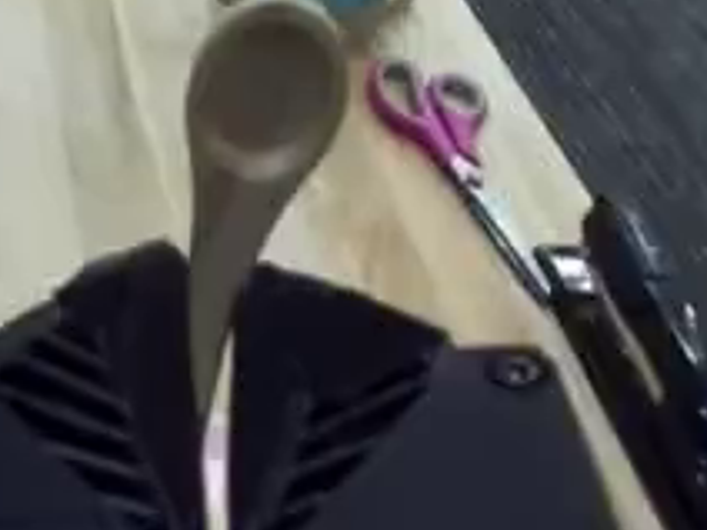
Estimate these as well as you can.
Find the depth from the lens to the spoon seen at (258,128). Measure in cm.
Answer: Around 19.0 centimetres.
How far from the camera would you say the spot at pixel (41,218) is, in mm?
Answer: Around 594 millimetres.
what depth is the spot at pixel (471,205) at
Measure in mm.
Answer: Around 703 millimetres.
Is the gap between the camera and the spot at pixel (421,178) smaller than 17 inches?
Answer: No.
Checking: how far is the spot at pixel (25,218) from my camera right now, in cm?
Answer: Around 59.1 centimetres.
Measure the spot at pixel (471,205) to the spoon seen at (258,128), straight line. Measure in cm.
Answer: Around 51.9 centimetres.
